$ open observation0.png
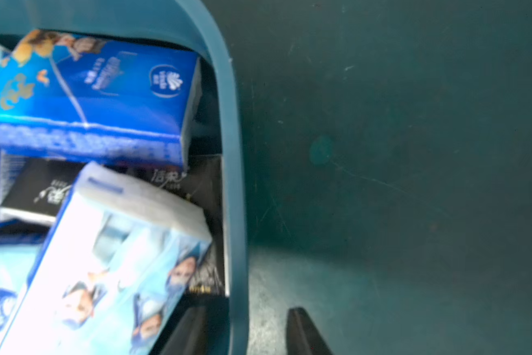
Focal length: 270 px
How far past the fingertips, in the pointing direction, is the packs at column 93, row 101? ~40 mm
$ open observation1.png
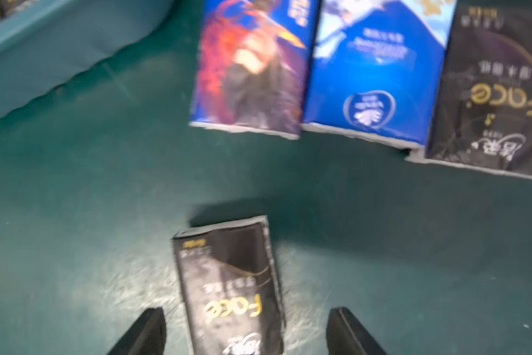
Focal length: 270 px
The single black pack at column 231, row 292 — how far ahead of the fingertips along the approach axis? ~34 mm
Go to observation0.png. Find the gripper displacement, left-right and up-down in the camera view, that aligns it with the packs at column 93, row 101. Left: 53 mm, up: 65 mm
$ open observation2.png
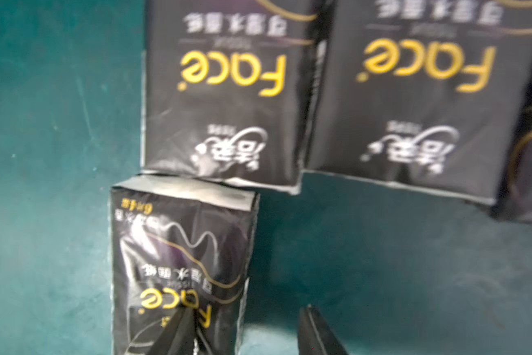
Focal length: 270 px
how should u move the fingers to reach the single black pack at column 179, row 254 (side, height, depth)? Left: 16 mm, up: 31 mm, forward: 1 mm
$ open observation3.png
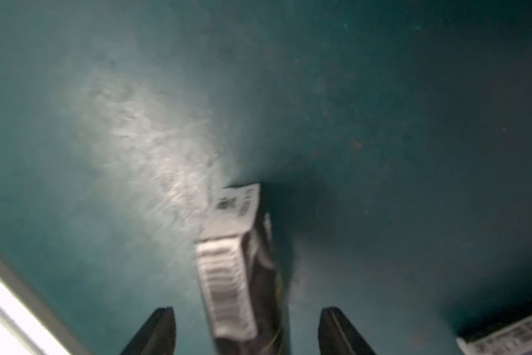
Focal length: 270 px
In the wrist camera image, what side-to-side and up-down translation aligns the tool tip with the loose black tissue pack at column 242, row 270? Right: 2 mm, up: 29 mm
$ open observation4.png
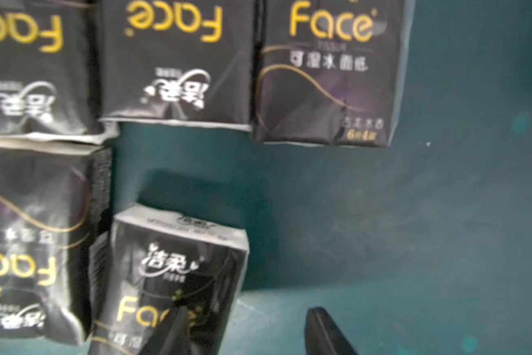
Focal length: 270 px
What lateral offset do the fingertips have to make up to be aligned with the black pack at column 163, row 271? Left: 24 mm
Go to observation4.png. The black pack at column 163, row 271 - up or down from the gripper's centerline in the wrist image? Up
